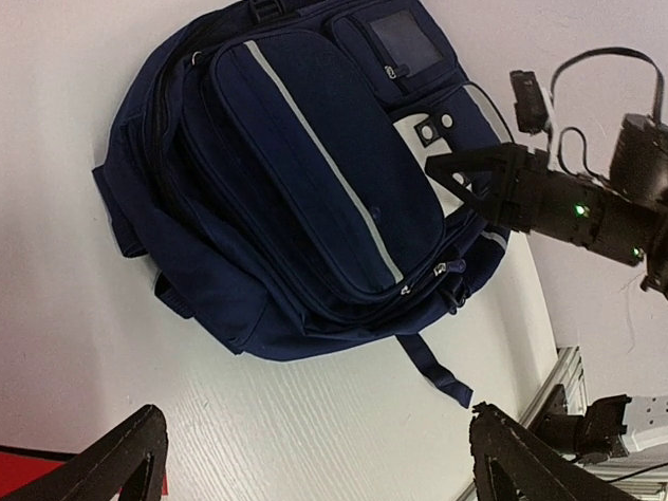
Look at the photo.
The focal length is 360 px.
<question>At what distance from the camera does pixel (169, 429) appear?
a) 208 millimeters b) 106 millimeters</question>
<answer>a</answer>
<question>closest to cam between pixel (590, 397) and pixel (171, 195)?
a) pixel (171, 195) b) pixel (590, 397)</question>
<answer>a</answer>
<question>the depth at pixel (54, 371)?
a) 81 millimeters b) 173 millimeters</question>
<answer>b</answer>
<question>Tell me the distance from the viewpoint to pixel (296, 138).
a) 57 millimeters b) 253 millimeters c) 120 millimeters d) 27 millimeters</question>
<answer>b</answer>
<question>Estimate how far from the lens pixel (205, 292) is.
a) 197 millimeters b) 49 millimeters c) 78 millimeters d) 124 millimeters</question>
<answer>a</answer>
<question>How much distance separates the camera from pixel (368, 54)?
a) 483 millimeters b) 331 millimeters</question>
<answer>b</answer>
